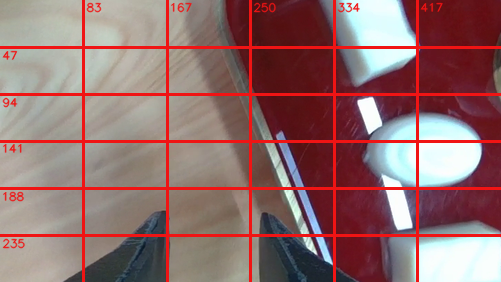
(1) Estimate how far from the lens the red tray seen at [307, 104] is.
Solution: 6.6 in
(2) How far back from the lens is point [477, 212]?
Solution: 7.0 in
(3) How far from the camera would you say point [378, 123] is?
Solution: 6.8 in
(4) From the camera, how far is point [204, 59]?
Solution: 6.6 in
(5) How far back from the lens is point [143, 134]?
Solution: 6.5 in
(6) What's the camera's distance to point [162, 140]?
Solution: 6.5 in
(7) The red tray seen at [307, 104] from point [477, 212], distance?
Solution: 3.1 in
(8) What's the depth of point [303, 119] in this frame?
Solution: 6.6 in
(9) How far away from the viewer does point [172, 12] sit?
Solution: 6.5 in
